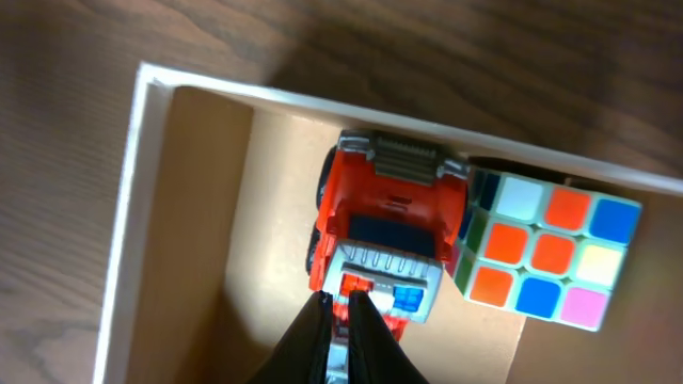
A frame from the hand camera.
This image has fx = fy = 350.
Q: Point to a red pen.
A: I don't see any red pen in this image.
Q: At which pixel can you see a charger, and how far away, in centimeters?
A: I can't see the charger here.
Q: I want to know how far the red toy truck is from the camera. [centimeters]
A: Roughly 12.5 cm.
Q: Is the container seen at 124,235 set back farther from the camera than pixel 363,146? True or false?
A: false
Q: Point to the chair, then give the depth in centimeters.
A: I can't spot any chair.
